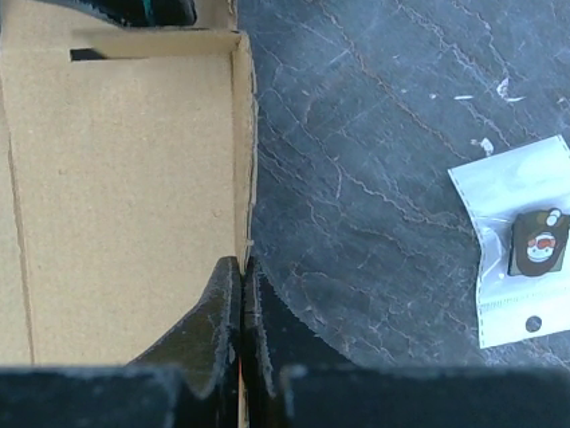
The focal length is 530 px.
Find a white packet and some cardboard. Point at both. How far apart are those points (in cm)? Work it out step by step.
White packet: at (530, 179), depth ≈ 21.5 cm
Cardboard: at (32, 205), depth ≈ 17.4 cm
Offset across the image ≈ 18.8 cm
Depth offset = 21.5 - 17.4 = 4.1 cm
Straight-line distance = √(offset across the image² + depth offset²) = √(18.8² + 4.1²) = 19.2 cm
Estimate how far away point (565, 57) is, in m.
0.22
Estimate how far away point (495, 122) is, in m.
0.22
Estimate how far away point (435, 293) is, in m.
0.23
